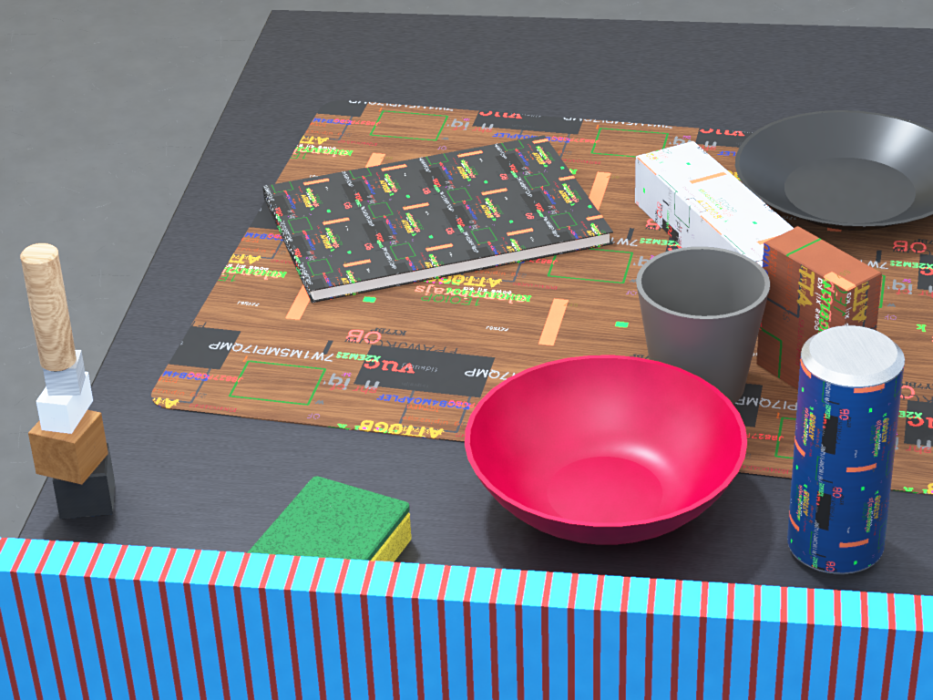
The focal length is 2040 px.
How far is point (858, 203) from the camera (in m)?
1.427
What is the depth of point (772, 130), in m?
1.481
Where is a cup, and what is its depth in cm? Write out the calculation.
Location: (703, 294)
Endpoints: (640, 304), (757, 333)
Size in the image = √((757 - 640)² + (333 - 304)²) = 121 px
Actual size ≈ 7.2 cm
Distance = focal length × actual size / size in the image = 2040 × 7.2 / 121 = 121.4 cm
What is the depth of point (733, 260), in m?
1.246
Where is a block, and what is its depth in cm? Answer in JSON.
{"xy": [64, 409], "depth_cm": 113.6}
